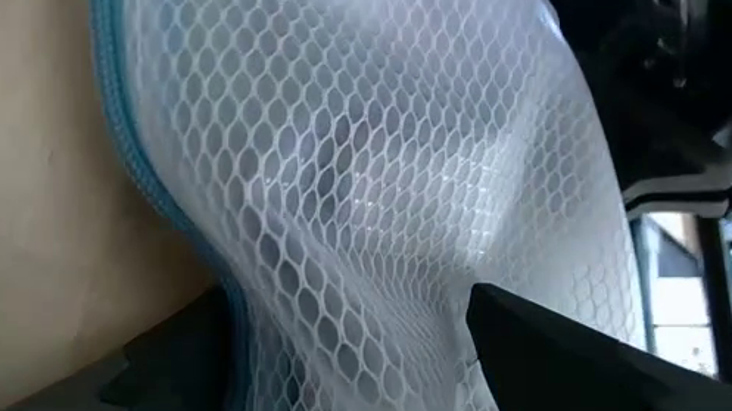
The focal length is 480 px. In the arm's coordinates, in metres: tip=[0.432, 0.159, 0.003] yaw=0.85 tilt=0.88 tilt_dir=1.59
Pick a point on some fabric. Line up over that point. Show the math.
Fabric: pixel (349, 106)
Where the gripper would land: (360, 306)
Gap right in the image ≈ -0.014 m
Gap up in the image ≈ 0.041 m
Image right, in the arm's axes = (cos(yaw), sin(yaw)) = (cos(0.85), sin(0.85)) = (0.660, 0.751)
Image up, in the arm's axes = (-sin(yaw), cos(yaw)) = (-0.751, 0.660)
Move = gap right × image right + gap up × image up = -0.014 × (0.660, 0.751) + 0.041 × (-0.751, 0.660) = (-0.040, 0.017) m
Goal = tip + move = (0.432, 0.159) + (-0.040, 0.017) = (0.392, 0.176) m
Length of the move = √((-0.040)² + 0.017²) = 0.043 m
Lined up before the move (within 0.02 m)? 0.043 ≥ 0.02, so no
